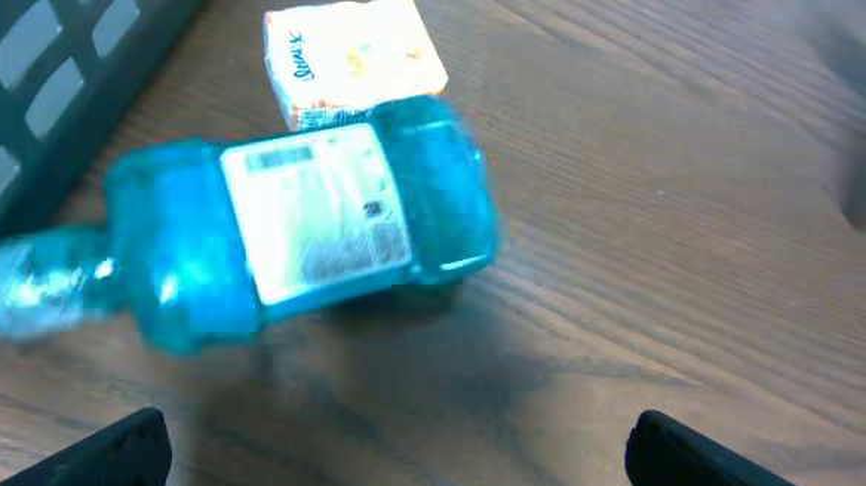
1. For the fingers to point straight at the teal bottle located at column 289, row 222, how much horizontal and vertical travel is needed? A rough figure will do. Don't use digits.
left: three centimetres, up: one centimetre
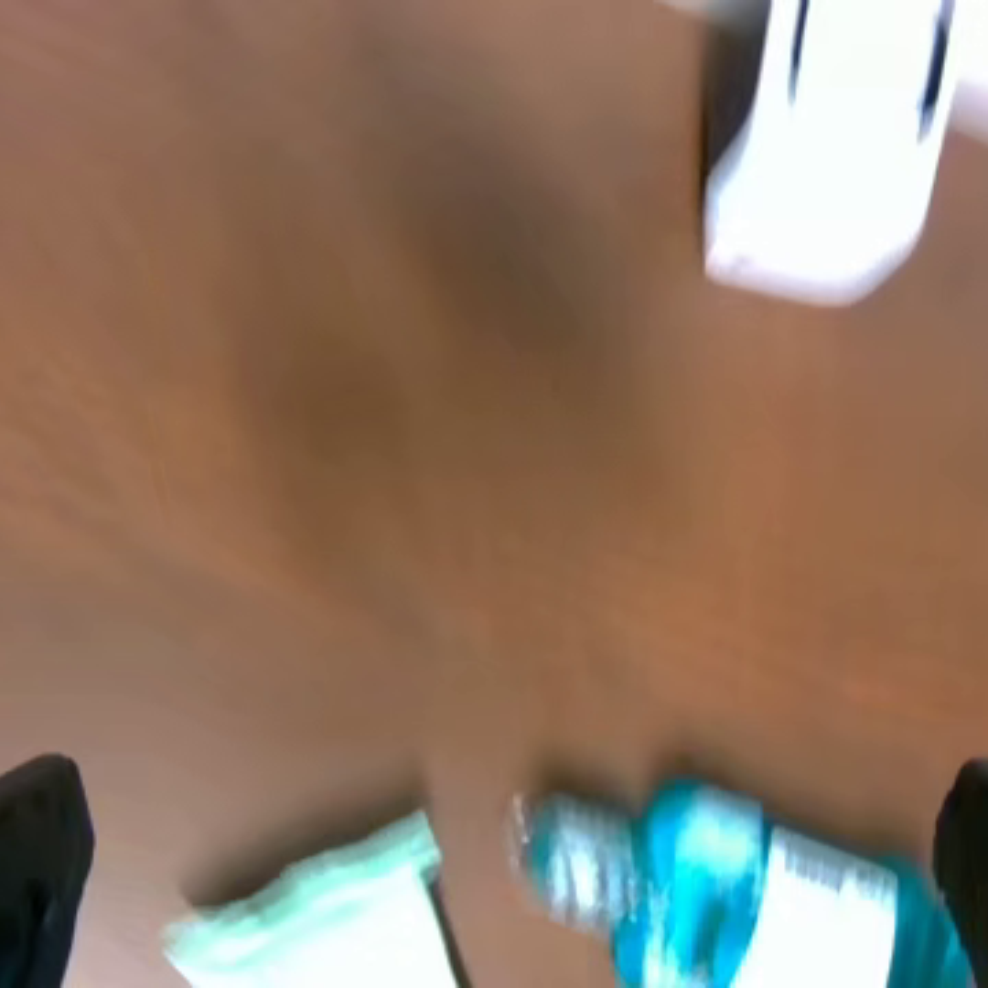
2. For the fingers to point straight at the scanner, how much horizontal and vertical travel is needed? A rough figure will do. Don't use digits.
right: fourteen centimetres, up: four centimetres
